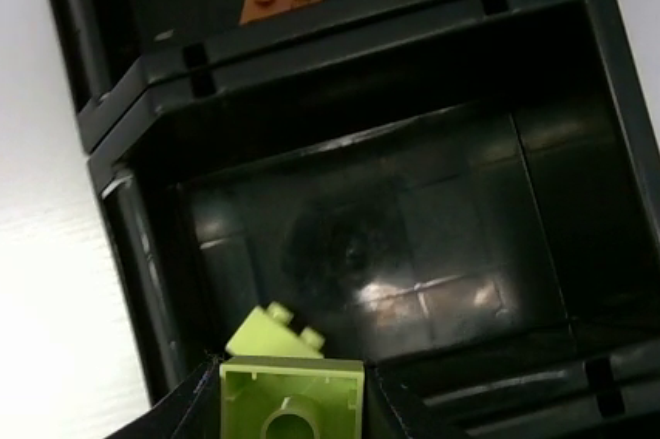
Does the black tray located at (436, 178) surpass 5.4cm in width?
Yes
Longest side of the black tray located at (436, 178) — how long (centimeters)?
17.6
From where this photo was taken, how far away is the black tray located at (436, 178) (centimeters)?
25.0
